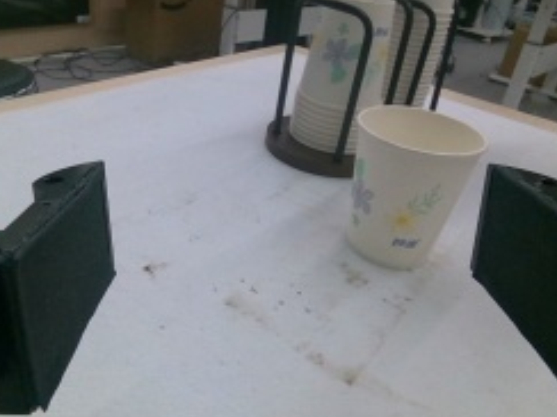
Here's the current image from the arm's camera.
Could you tell me whether the single flowered paper cup would fit into a gap 9.7 cm wide? yes
Could you estimate how far the single flowered paper cup is from the camera? 26.4 cm
What is the true length of the single flowered paper cup, not its size in pixels? 9.8 cm
